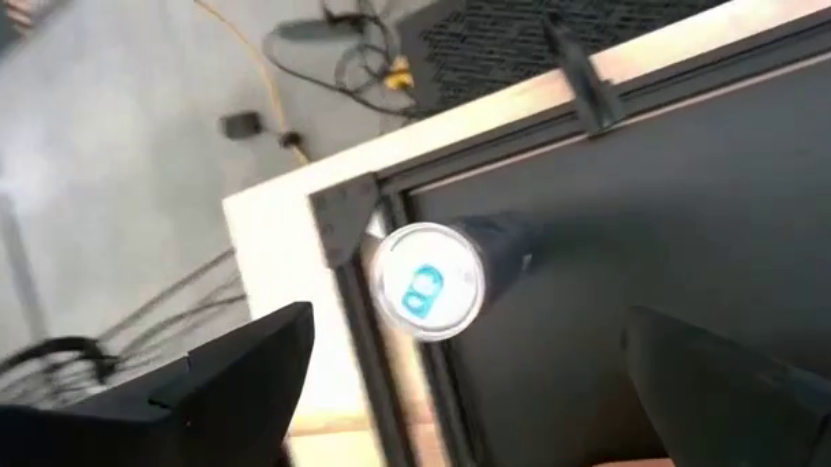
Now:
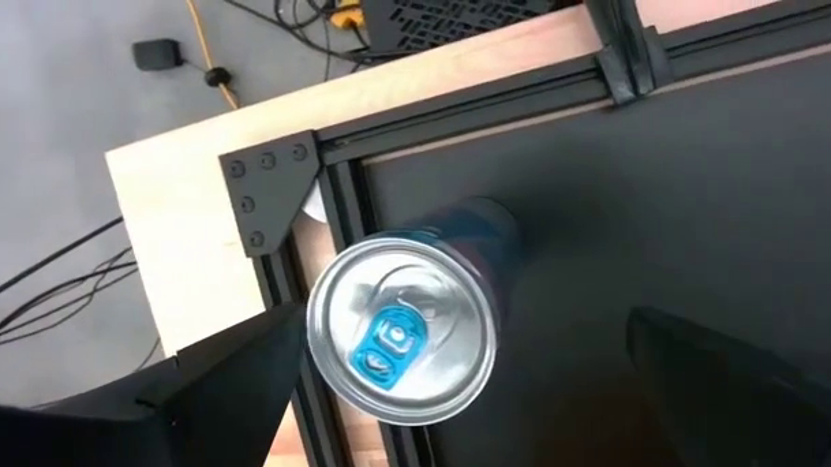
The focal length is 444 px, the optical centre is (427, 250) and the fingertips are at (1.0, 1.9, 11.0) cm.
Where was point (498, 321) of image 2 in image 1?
[490, 281]
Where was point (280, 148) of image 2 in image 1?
[350, 186]
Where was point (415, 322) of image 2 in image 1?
[436, 277]
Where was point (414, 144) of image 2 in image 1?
[446, 176]
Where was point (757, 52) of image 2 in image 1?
[683, 93]
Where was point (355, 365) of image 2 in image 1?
[403, 306]
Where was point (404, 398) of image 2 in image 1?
[433, 325]
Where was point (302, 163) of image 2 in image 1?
[366, 196]
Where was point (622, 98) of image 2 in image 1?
[595, 132]
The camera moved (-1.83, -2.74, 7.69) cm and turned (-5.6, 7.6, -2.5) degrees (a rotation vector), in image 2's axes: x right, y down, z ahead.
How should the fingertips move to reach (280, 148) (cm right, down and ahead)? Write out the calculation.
Same point in image 1: (350, 186)
Lens distortion: small, but there's too little parallax to triangulate reliably
Depth ≈ 23.5 cm
Right of the camera = (x - centre x) · depth / focal length = (280 - 427) · 23.5 / 444 = -7.8 cm
Down from the camera = (y - centre y) · depth / focal length = (148 - 250) · 23.5 / 444 = -5.4 cm
From the fingertips = (right, down, depth) - fingertips = (-7.8, -5.4, 23.5) - (1.0, 1.9, 11.0) = (-8.8, -7.3, 12.5) cm
Between the fingers? no
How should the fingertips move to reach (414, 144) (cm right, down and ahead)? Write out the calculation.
Same point in image 1: (446, 176)
Lens distortion: small
Corrected for the turn = (446, 176) rotated by (5.6, -7.6, 2.5) degrees = (391, 130)
Shift in x = 391 - 414 = -23 px
Pixels from centre = 391 - 427 = -36 px
Depth = (focal length · move right - pixels from centre · move ahead) / shift = (444 · (-1.83) - (-36) · 7.69) / (-23) = (-812.52 - (-276.84)) / (-23) = -535.68 / (-23) = 23.3 cm
Right of the camera = (x - centre x) · depth / focal length = (414 - 427) · 23.3 / 444 = -0.7 cm
Down from the camera = (y - centre y) · depth / focal length = (144 - 250) · 23.3 / 444 = -5.6 cm
From the fingertips = (right, down, depth) - fingertips = (-0.7, -5.6, 23.3) - (1.0, 1.9, 11.0) = (-1.7, -7.5, 12.3) cm
Between the fingers? no
